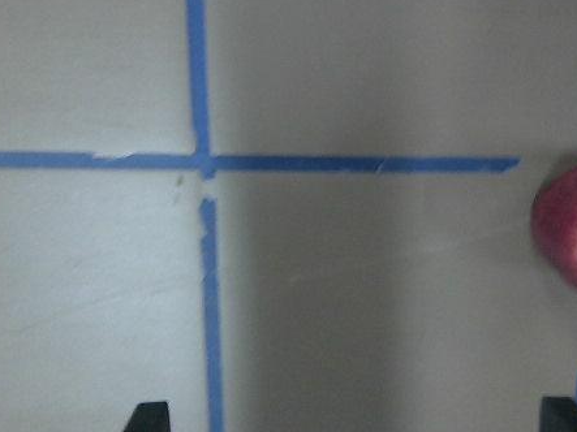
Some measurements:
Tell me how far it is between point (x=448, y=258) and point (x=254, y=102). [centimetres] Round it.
About 15 cm.
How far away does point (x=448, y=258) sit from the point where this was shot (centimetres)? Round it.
Its depth is about 37 cm.
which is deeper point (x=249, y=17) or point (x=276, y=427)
The farther one is point (x=276, y=427).
